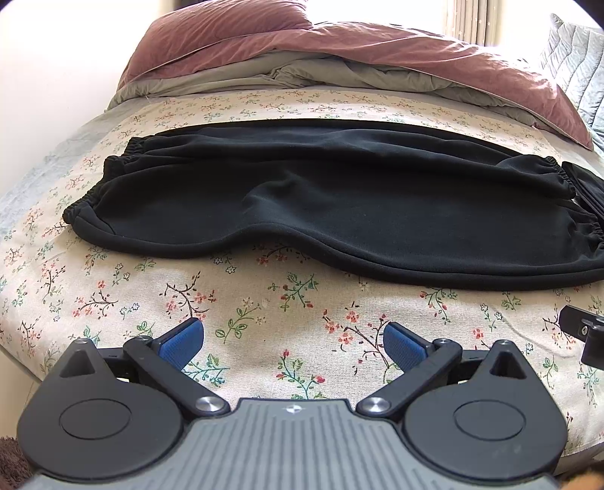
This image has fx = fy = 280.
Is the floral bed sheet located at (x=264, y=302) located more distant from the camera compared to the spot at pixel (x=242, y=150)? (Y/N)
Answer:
N
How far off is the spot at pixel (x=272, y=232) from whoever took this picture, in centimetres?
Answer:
26.6 centimetres
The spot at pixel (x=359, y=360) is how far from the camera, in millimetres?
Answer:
204 millimetres
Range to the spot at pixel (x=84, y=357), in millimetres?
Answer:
74 millimetres
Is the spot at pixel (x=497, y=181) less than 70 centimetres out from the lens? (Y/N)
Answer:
Y
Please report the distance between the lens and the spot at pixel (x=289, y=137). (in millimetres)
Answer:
434 millimetres
